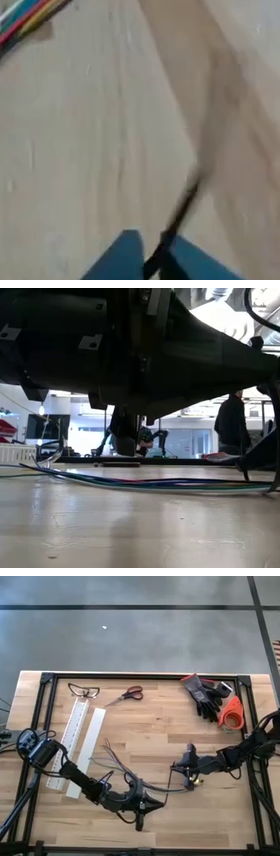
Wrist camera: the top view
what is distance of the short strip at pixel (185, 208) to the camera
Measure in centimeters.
Around 13.5 centimeters.
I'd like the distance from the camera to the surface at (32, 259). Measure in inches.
It's roughly 5.0 inches from the lens.
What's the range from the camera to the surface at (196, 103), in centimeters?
I'd say 16.6 centimeters.
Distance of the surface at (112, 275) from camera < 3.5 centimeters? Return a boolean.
False
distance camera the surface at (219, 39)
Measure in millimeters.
192 millimeters or so.
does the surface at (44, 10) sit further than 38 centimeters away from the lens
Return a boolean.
False
